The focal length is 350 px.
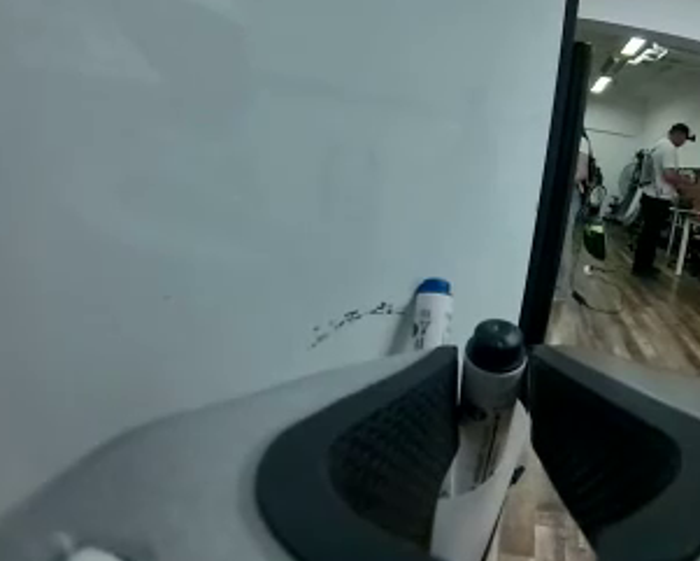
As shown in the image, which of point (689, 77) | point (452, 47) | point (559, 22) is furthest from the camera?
point (689, 77)

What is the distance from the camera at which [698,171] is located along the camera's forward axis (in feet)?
9.772

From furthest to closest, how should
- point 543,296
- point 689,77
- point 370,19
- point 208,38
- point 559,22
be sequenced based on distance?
point 689,77 > point 543,296 > point 559,22 > point 370,19 > point 208,38

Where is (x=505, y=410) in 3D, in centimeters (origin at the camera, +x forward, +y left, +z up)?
(10.2, -4.4, -4.2)

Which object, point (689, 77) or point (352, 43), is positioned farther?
point (689, 77)

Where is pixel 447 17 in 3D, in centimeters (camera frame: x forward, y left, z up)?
(12.2, -3.5, 11.4)

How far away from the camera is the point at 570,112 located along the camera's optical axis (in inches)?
8.59

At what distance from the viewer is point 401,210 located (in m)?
0.149

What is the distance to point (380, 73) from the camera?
117 mm

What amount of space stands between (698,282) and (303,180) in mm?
4483

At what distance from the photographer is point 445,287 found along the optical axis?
17.3cm

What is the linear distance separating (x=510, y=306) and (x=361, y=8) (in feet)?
0.762

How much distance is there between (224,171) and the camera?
0.101m

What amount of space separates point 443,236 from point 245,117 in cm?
11.2

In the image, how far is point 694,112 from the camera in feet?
8.174

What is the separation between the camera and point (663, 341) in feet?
6.054

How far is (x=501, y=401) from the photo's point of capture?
10.0 centimetres

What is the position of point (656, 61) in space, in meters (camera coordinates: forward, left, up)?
(2.484, -3.508, 2.501)

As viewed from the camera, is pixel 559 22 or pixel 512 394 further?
pixel 559 22

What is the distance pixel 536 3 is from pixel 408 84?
13.7 centimetres

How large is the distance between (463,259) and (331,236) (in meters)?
0.094

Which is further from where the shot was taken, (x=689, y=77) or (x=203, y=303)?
(x=689, y=77)

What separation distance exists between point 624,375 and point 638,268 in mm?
4304
